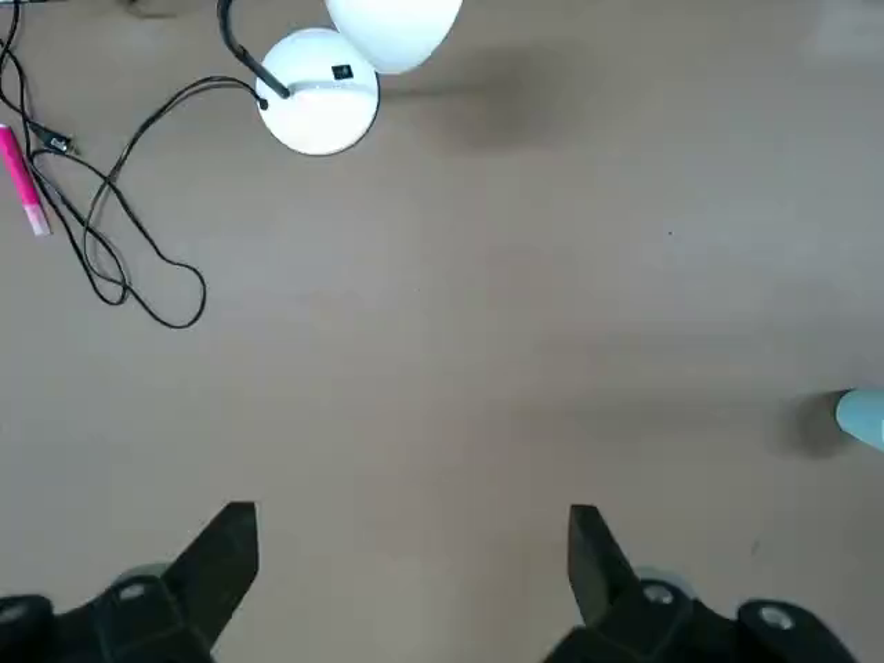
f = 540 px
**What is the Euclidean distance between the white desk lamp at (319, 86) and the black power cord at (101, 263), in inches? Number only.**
13.1

